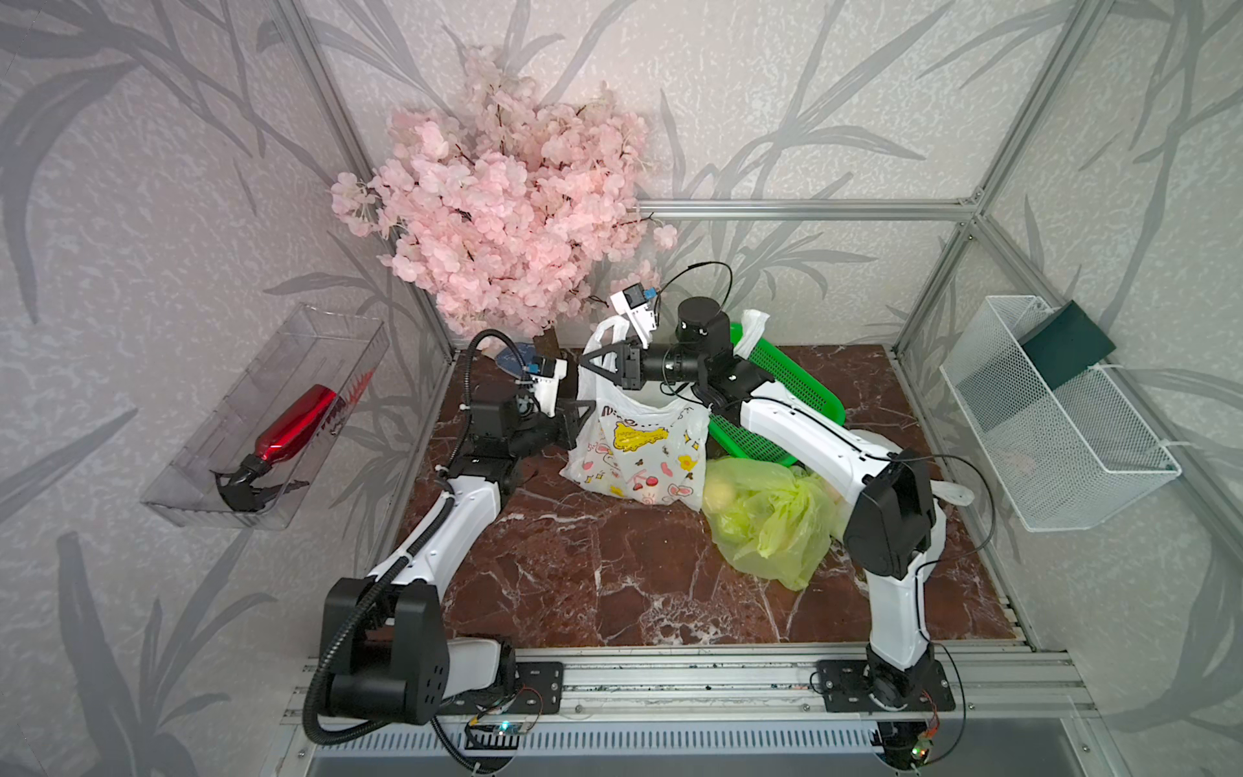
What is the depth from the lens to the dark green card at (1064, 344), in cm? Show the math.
True size ≈ 9.7 cm
Edge pixels: (1044, 319), (1084, 369)
Size in the image = √((1084 − 1044)² + (369 − 319)²) = 64 px
Focal length ≈ 480 px
Depth = focal length × true size ÷ size in the image = 480 × 9.7 ÷ 64 = 72.8 cm
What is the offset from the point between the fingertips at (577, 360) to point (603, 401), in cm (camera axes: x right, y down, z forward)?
3.4, 6.2, 4.1
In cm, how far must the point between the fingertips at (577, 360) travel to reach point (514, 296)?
19.7
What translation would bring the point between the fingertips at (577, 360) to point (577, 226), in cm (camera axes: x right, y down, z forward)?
-0.3, -21.1, 2.1
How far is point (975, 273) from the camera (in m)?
1.004
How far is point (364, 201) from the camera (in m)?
0.695
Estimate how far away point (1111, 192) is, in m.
0.714
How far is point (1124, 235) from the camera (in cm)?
69.4
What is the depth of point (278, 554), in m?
0.725
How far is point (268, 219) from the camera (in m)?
0.704
